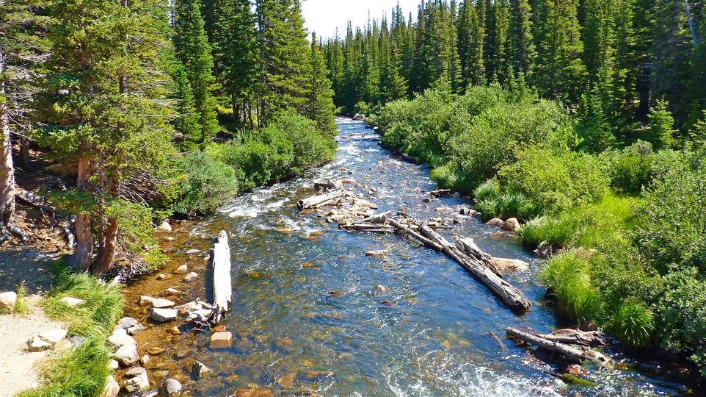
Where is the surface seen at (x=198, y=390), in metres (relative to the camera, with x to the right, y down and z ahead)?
(-3.53, 4.37, 9.21)

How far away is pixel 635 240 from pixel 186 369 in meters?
12.1

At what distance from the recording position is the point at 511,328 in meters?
10.9

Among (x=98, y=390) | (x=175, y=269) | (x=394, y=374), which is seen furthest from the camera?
(x=175, y=269)

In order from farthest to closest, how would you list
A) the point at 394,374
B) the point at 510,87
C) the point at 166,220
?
the point at 510,87
the point at 166,220
the point at 394,374

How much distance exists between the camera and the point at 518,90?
44749mm

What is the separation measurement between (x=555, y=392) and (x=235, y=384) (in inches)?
285

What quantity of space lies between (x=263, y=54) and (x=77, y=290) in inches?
1190

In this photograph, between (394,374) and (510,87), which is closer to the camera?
(394,374)

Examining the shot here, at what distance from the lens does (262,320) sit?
39.9 ft

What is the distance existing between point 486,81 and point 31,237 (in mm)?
59758

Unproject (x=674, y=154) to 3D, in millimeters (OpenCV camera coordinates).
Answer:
(15205, -2110, 19274)

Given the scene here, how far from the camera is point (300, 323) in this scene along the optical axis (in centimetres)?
1211

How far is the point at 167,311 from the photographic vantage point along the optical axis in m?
12.0

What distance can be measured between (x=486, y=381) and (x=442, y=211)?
13.7 m

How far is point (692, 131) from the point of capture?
26.2 m

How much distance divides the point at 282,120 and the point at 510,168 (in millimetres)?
18763

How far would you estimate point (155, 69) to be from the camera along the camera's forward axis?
13.5 m

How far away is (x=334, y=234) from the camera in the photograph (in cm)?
1970

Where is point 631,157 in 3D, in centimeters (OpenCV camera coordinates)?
(1502, -221, 2193)

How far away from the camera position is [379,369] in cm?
1005

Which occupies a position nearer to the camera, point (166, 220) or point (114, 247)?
point (114, 247)

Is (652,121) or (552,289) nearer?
(552,289)
